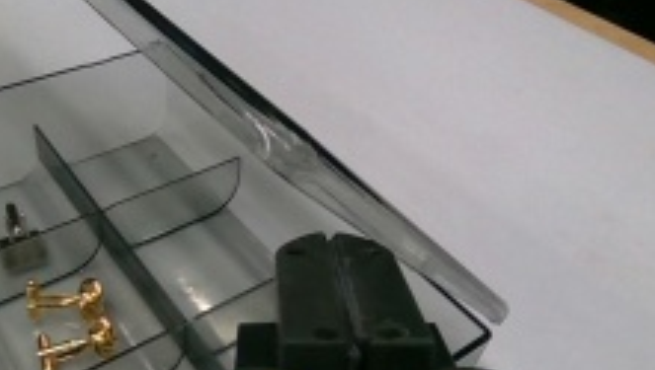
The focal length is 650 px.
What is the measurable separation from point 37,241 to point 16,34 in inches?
7.39

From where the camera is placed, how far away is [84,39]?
0.355 m

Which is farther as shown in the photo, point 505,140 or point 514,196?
point 505,140

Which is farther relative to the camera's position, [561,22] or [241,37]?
[561,22]

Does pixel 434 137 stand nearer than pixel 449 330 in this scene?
No

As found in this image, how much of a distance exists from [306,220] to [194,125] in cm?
7.7

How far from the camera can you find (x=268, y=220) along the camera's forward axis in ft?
0.833

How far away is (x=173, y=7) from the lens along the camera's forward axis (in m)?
0.396

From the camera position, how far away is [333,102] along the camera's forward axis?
1.113 ft

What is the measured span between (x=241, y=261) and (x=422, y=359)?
171 mm

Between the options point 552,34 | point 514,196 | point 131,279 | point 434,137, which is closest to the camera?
point 131,279

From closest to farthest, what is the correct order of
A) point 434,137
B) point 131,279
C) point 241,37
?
point 131,279 < point 434,137 < point 241,37

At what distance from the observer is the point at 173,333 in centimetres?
18.5

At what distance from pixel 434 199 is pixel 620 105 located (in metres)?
0.149

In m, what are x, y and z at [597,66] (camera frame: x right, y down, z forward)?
(0.158, -0.069, 0.402)

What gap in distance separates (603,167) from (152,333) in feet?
0.757

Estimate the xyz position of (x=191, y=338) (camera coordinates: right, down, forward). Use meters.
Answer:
(-0.041, 0.046, 0.187)

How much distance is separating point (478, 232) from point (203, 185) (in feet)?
0.383

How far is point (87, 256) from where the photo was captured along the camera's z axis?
225mm

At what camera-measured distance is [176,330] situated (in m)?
0.185

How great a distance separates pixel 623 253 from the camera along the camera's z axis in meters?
0.279

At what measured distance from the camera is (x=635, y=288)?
26.3cm

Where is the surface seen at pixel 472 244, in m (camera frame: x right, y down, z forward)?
(0.059, 0.025, 0.270)
